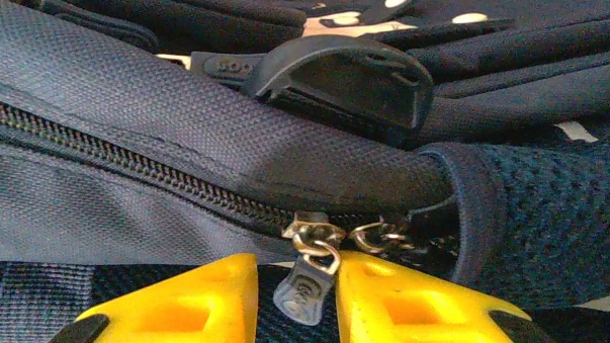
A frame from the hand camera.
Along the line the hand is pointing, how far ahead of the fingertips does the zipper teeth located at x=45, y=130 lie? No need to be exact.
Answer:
approximately 0.01m
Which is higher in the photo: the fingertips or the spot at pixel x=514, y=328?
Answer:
the fingertips
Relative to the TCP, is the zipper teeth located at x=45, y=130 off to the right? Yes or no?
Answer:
no
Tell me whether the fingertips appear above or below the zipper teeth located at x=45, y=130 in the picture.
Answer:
below
